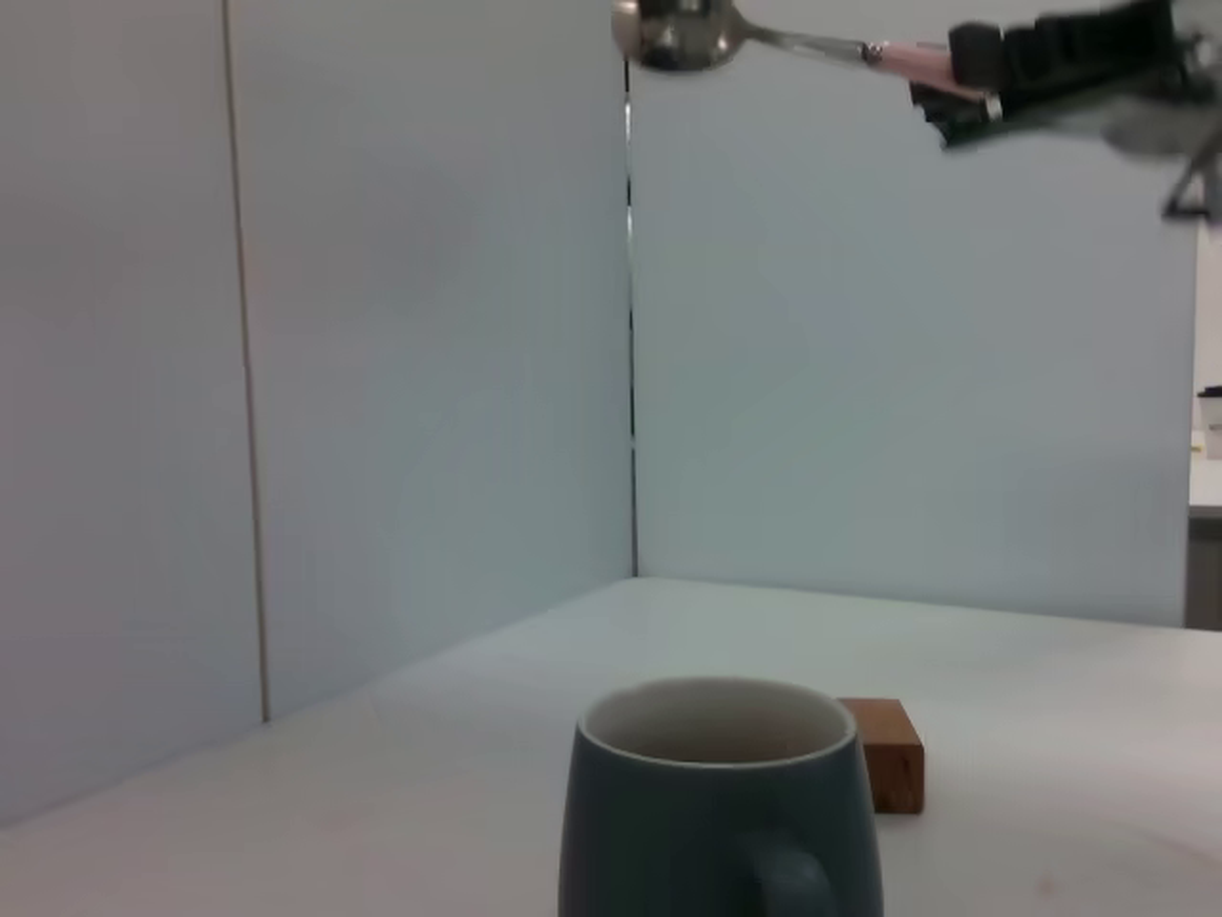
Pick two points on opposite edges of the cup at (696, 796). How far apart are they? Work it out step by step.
Actual size: about 8.2 cm
Endpoints: (568, 796), (869, 796)
Size in pixels = 869 - 568 = 301 px
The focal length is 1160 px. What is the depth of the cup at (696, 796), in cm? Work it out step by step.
Depth = focal length * actual size / size in pixels = 1160 * 8.2 / 301 = 31.6 cm
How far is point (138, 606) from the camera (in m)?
0.551
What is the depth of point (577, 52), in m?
0.844
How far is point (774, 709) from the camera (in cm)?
35.7
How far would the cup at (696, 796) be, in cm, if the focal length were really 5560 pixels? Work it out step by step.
Depth = focal length * actual size / size in pixels = 5560 * 8.2 / 301 = 151.5 cm
